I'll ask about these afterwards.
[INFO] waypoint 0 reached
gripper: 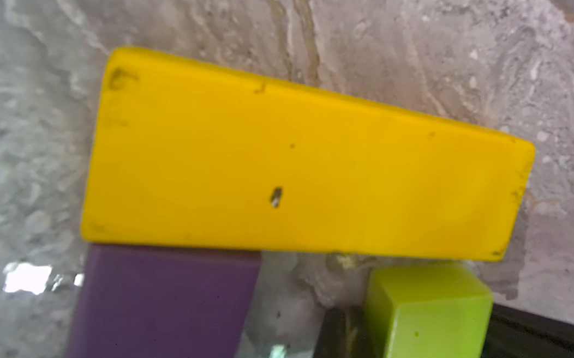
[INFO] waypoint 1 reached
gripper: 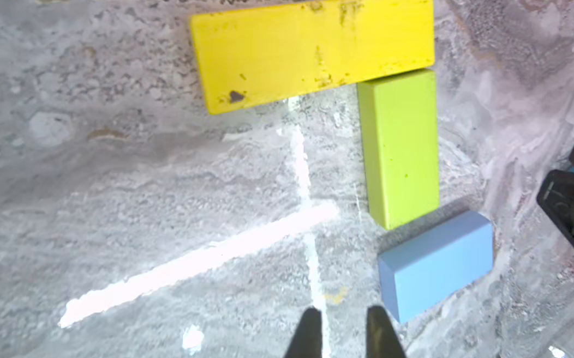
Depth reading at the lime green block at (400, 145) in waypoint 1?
5.7 in
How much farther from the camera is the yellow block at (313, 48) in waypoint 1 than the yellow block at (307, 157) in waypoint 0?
2.0 in
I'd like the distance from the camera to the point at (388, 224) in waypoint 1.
6.1 in
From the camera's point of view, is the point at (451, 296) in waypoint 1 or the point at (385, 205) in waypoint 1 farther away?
The point at (451, 296) in waypoint 1
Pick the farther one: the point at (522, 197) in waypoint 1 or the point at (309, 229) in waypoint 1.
The point at (522, 197) in waypoint 1
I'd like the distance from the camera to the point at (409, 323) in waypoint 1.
8.1 in
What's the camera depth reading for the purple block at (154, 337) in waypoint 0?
3.0 in
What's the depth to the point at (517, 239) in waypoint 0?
4.3 in
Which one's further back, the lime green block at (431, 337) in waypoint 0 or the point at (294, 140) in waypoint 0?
The lime green block at (431, 337) in waypoint 0
